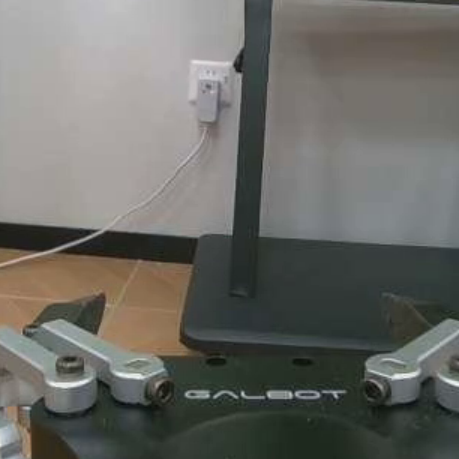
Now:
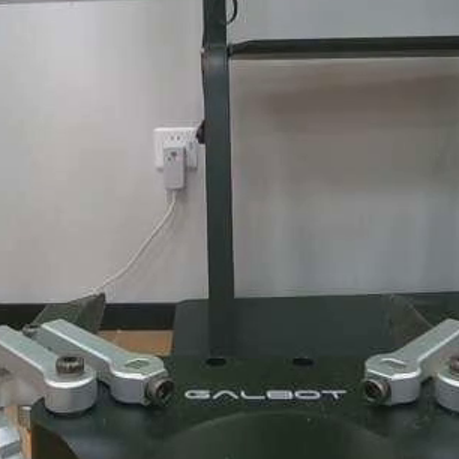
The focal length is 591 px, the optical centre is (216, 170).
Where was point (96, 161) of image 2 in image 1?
[131, 89]
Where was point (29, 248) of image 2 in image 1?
[58, 171]
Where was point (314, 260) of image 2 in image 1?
[339, 206]
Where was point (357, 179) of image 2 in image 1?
[391, 128]
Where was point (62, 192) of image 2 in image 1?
[94, 118]
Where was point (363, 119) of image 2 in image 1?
[403, 66]
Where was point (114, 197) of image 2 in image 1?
[146, 127]
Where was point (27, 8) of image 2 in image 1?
out of view
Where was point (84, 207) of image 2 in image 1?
[115, 135]
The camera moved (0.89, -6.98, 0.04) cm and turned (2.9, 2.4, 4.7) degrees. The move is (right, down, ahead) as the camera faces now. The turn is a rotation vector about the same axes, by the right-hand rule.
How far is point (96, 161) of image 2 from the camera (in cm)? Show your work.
Match in image 1: (131, 89)
Lens distortion: small
Without the rotation = (131, 89) rotated by (-2.9, -2.4, -4.7) degrees = (101, 127)
Parallax in y = 127 - 161 = -34 px
Pixels from centre = 127 - 170 = -43 px
Depth = (focal length * move down - pixels from centre * move ahead) / parallax = (591 * (-6.98) - (-43) * 0.04) / (-34) = (-4125.18 - (-1.72)) / (-34) = -4123.46 / (-34) = 121.3 cm
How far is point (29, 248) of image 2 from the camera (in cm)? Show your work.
Match in image 1: (58, 171)
Lens distortion: small
Without the rotation = (58, 171) rotated by (-2.9, -2.4, -4.7) degrees = (33, 215)
Parallax in y = 215 - 248 = -33 px
Pixels from centre = 215 - 170 = 45 px
Depth = (focal length * move down - pixels from centre * move ahead) / parallax = (591 * (-6.98) - 45 * 0.04) / (-33) = (-4125.18 - 1.8) / (-33) = -4126.98 / (-33) = 125.1 cm
